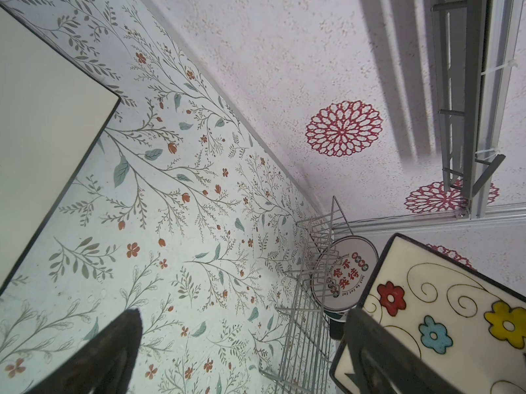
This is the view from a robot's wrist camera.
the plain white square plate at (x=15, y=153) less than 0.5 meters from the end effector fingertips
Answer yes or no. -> Yes
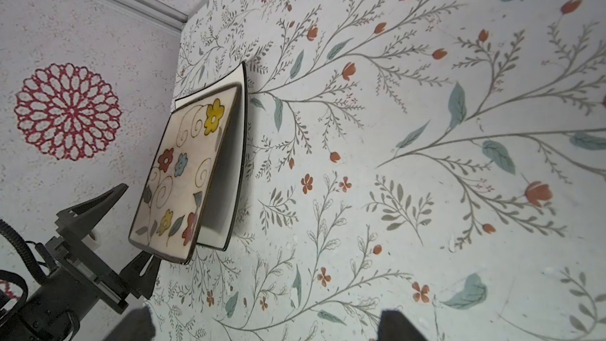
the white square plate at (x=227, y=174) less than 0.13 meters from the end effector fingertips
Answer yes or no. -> No
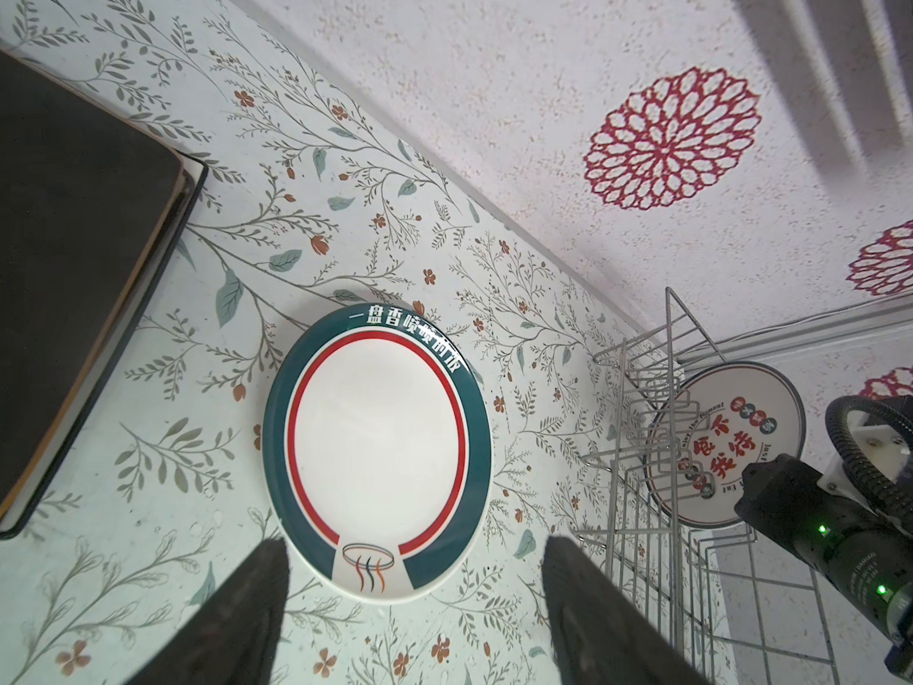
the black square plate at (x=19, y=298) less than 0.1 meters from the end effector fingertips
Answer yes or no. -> No
